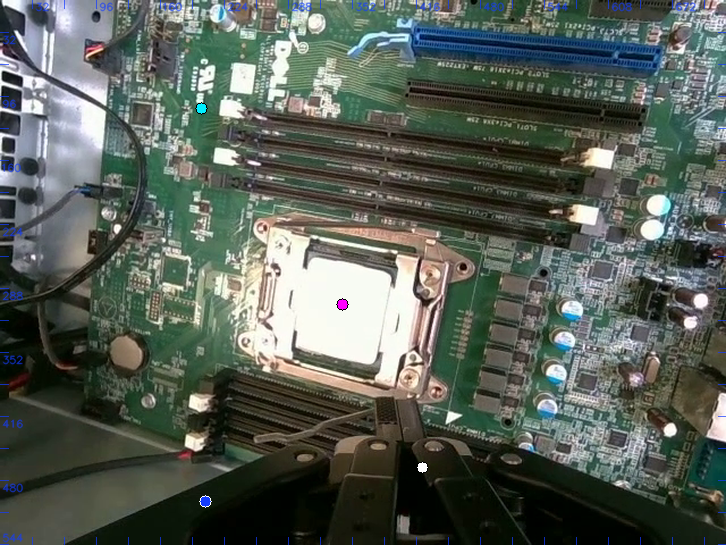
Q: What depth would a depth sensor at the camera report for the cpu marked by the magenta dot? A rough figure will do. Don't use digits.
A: eight inches
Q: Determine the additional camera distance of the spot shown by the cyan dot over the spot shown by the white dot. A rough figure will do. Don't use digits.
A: five inches
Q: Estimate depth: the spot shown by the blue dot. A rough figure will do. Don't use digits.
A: three inches
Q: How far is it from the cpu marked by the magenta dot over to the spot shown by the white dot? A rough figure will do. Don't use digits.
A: four inches
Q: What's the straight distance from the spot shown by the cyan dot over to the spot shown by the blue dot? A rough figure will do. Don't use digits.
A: seven inches
